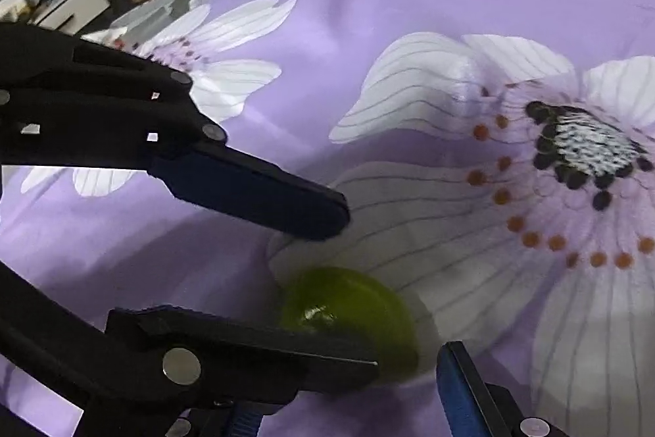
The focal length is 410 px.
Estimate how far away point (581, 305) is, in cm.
12.5
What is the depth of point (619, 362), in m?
0.11
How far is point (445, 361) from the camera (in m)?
0.11
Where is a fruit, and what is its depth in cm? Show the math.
Pixel: (351, 316)
Opposite edges: (289, 283), (419, 348)
Size in pixels = sqrt((419 - 289)^2 + (348 - 283)^2) = 145 px
Actual size: about 4.5 cm
Distance from the camera = focal length * actual size / size in pixels = 410 * 4.5 / 145 = 12.7 cm
